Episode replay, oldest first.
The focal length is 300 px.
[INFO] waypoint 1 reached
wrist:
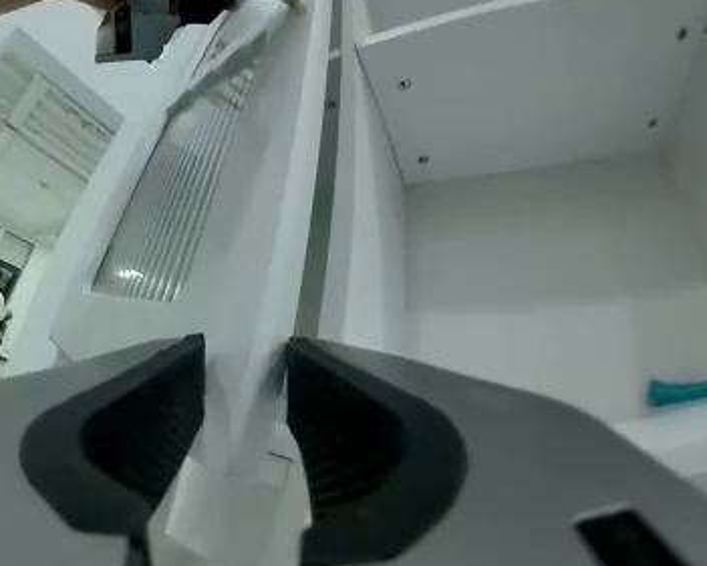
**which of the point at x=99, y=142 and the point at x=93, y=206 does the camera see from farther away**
The point at x=99, y=142 sits farther back.

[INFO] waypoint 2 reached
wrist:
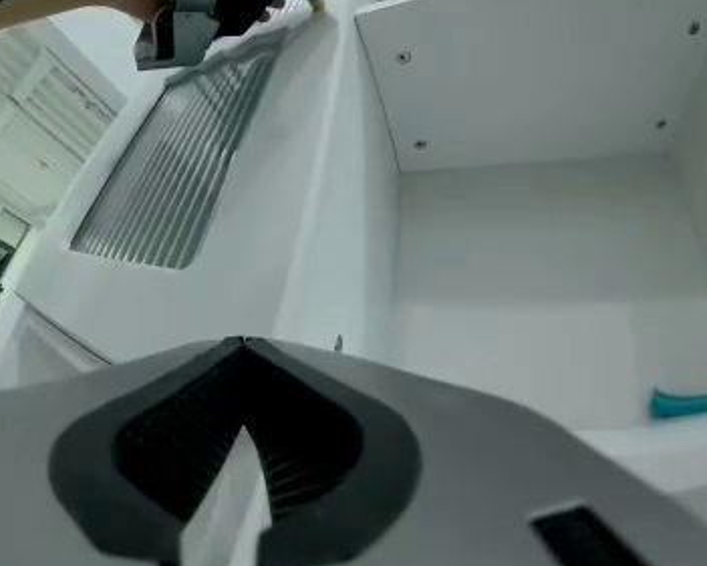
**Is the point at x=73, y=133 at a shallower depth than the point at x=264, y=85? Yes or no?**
No.

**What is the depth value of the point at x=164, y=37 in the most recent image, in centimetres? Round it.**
The camera is 15 cm from the point at x=164, y=37 in the most recent image.

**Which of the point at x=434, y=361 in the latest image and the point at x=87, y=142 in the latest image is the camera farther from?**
Looks like the point at x=87, y=142 in the latest image.

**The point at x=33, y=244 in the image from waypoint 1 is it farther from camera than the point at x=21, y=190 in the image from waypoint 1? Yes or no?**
Yes.

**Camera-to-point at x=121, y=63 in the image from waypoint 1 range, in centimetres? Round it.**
107 cm.

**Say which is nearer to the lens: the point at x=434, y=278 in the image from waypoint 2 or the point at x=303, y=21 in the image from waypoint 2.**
The point at x=303, y=21 in the image from waypoint 2 is nearer.

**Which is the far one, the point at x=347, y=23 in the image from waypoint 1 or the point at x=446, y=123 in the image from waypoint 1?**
The point at x=446, y=123 in the image from waypoint 1, by depth.

